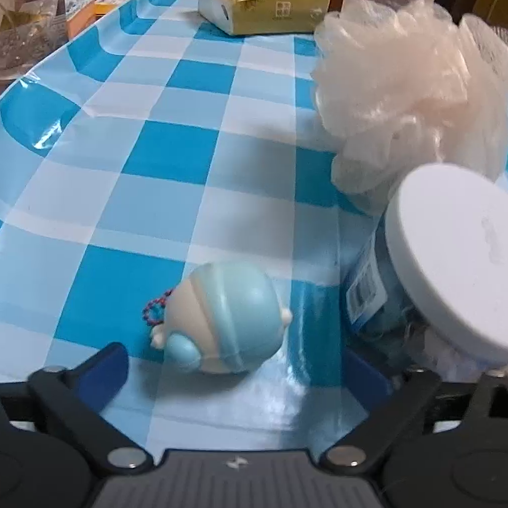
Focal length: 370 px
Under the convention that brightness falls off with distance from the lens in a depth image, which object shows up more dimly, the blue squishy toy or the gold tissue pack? The gold tissue pack.
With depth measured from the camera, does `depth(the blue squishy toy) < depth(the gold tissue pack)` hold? Yes.
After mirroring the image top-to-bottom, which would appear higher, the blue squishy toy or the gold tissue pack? The blue squishy toy.
